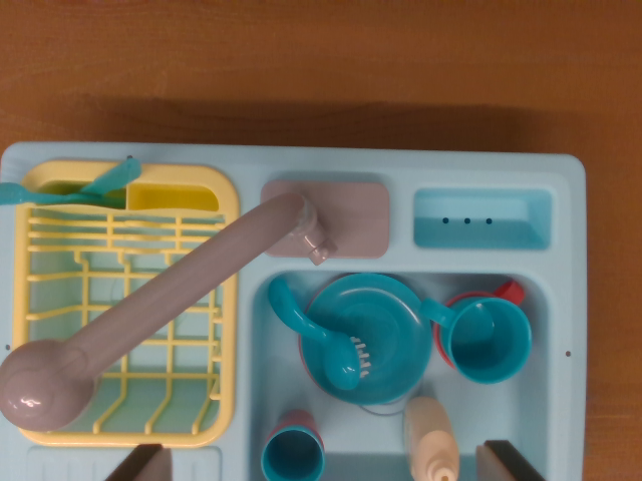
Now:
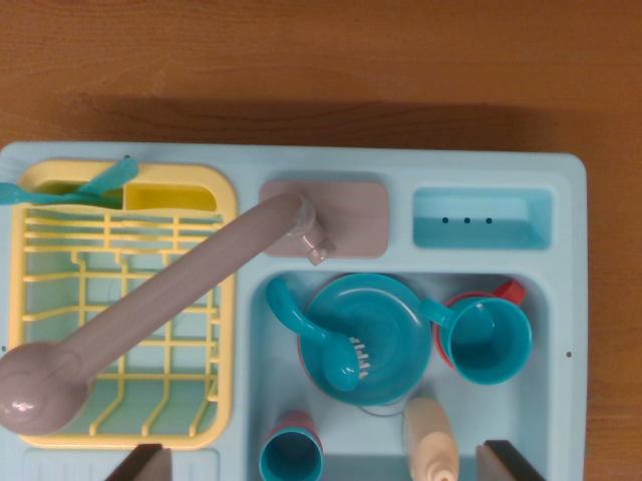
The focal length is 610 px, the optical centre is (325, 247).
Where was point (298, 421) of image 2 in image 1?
[300, 420]
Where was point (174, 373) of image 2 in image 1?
[176, 372]
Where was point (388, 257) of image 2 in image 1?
[389, 257]
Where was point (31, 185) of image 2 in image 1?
[35, 186]
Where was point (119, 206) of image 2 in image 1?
[122, 207]
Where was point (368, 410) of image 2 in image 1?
[369, 409]
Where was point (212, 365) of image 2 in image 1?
[214, 364]
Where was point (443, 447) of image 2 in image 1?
[444, 445]
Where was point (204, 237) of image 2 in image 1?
[206, 238]
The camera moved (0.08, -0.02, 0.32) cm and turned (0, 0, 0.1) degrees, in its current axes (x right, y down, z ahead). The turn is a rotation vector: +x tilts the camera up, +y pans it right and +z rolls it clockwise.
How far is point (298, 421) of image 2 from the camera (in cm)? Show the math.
Match in image 1: (300, 420)
Lens distortion: small
Without the rotation = (300, 420) rotated by (0, 0, -0.1) degrees = (300, 420)
Disparity in x = 300 - 298 = 2 px, too small to triangulate
Depth by eye ≈ 42.8 cm
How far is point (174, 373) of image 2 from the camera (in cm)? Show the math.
Match in image 1: (176, 372)
Lens distortion: small
Without the rotation = (176, 372) rotated by (0, 0, -0.1) degrees = (176, 372)
Disparity in x = 176 - 174 = 2 px, too small to triangulate
Depth by eye ≈ 45.8 cm
